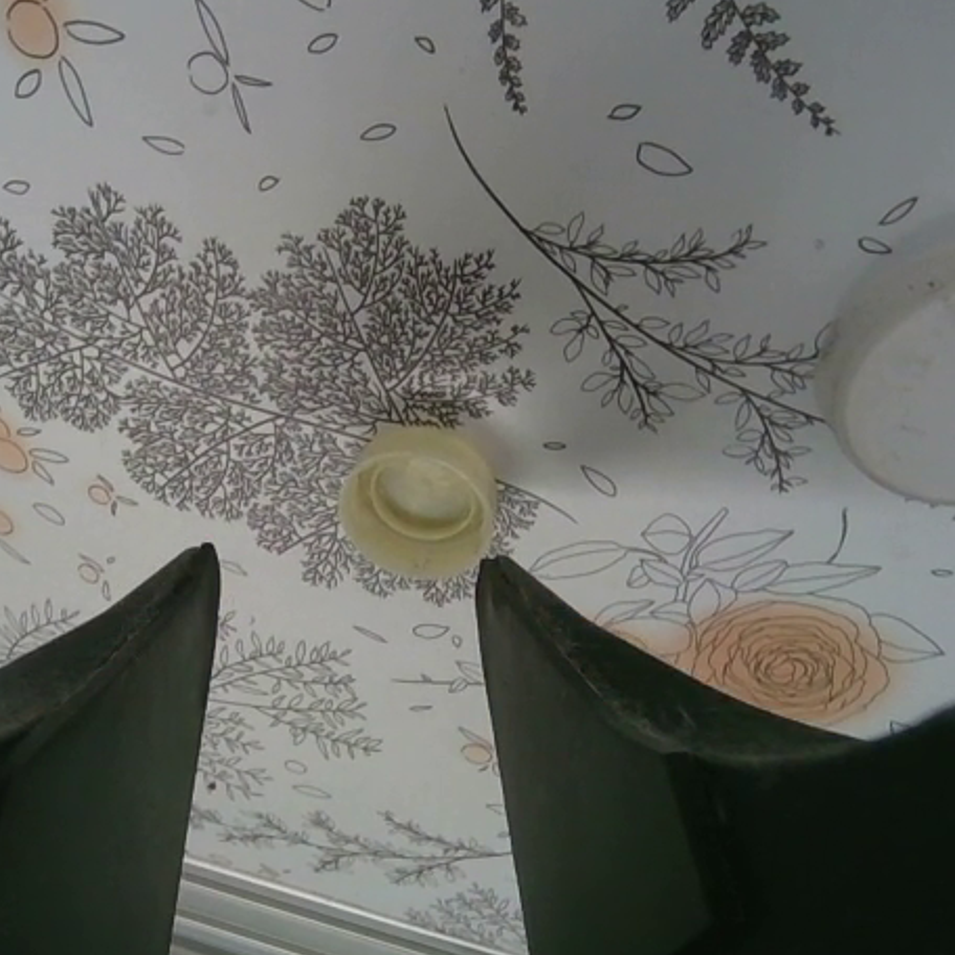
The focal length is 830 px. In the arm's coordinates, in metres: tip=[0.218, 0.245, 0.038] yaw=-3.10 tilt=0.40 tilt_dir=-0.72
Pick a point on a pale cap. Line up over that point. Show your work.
Pale cap: pixel (419, 501)
Spot straight below the gripper: (378, 502)
Error right in the picture ≈ 0.007 m
Error up in the picture ≈ -0.002 m
Picture right, in the arm's axes = (cos(yaw), sin(yaw)) = (cos(-3.10), sin(-3.10)) = (-0.999, -0.042)
Picture up, in the arm's axes = (-sin(yaw), cos(yaw)) = (0.042, -0.999)
Move = error right × picture right + error up × picture up = 0.007 × (-0.999, -0.042) + (-0.002) × (0.042, -0.999) = (-0.007, 0.002) m
Target = tip + move = (0.218, 0.245) + (-0.007, 0.002) = (0.211, 0.247) m
Length of the move = √((-0.007)² + 0.002²) = 0.007 m
Lined up already (within 0.02 m)? 0.007 < 0.02, so yes
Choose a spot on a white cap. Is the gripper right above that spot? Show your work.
White cap: pixel (939, 373)
Spot straight below the gripper: (378, 502)
Error right in the picture ≈ 0.085 m
Error up in the picture ≈ 0.045 m
Picture right, in the arm's axes = (cos(yaw), sin(yaw)) = (cos(-3.10), sin(-3.10)) = (-0.999, -0.042)
Picture up, in the arm's axes = (-sin(yaw), cos(yaw)) = (0.042, -0.999)
Move = error right × picture right + error up × picture up = 0.085 × (-0.999, -0.042) + 0.045 × (0.042, -0.999) = (-0.083, -0.049) m
Target = tip + move = (0.218, 0.245) + (-0.083, -0.049) = (0.135, 0.196) m
Length of the move = √((-0.083)² + (-0.049)²) = 0.096 m
Lined up (within 0.02 m)? 0.096 ≥ 0.02, so no
